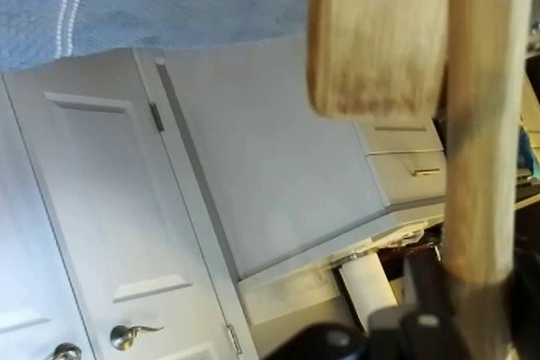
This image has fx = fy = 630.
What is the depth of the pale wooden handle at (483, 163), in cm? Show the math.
Physical size ≈ 1.6 cm
Edges: (448, 162), (516, 164)
Size in the image = sqrt((516 - 448)^2 + (164 - 162)^2) = 68 px
Depth = focal length * physical size / size in the image = 630 * 1.6 / 68 = 14.8 cm
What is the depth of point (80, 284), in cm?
173.2
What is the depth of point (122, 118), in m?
2.06
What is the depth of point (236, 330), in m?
2.10
